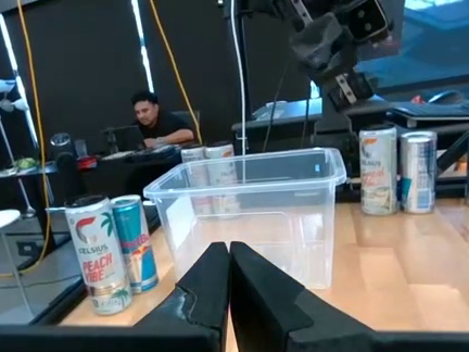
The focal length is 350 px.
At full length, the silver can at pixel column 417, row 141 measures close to 14 centimeters.
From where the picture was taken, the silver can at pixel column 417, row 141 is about 57 centimeters away.
